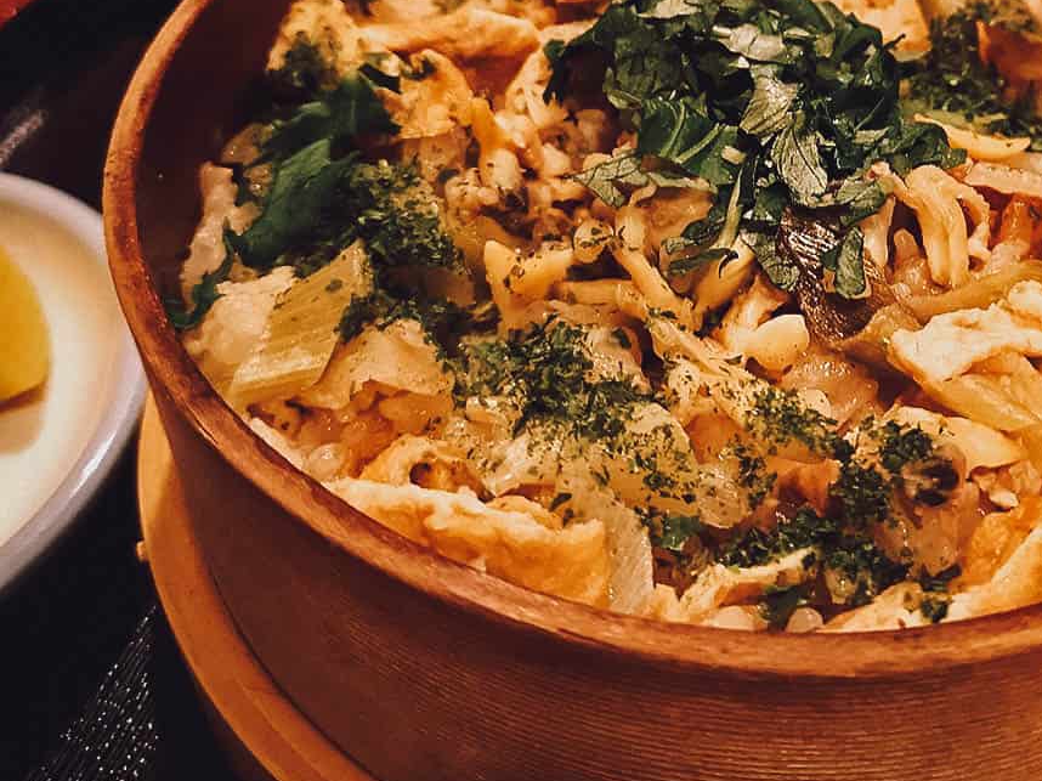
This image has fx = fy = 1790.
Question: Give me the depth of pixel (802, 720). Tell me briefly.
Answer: The scene depth at pixel (802, 720) is 0.179 meters.

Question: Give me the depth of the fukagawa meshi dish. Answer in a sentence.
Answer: The scene depth at the fukagawa meshi dish is 0.234 meters.

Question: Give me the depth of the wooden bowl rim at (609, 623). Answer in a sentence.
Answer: The scene depth at the wooden bowl rim at (609, 623) is 0.177 meters.

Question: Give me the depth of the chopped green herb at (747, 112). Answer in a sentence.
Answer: The scene depth at the chopped green herb at (747, 112) is 0.247 meters.

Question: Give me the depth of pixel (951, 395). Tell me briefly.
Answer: The scene depth at pixel (951, 395) is 0.219 meters.

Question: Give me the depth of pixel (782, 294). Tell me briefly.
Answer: The scene depth at pixel (782, 294) is 0.232 meters.

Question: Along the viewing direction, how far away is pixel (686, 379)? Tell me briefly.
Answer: Pixel (686, 379) has a depth from the camera of 0.221 meters.

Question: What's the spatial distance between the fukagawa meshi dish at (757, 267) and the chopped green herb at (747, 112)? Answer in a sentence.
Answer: The actual distance between the fukagawa meshi dish at (757, 267) and the chopped green herb at (747, 112) is close to 0.024 meters.

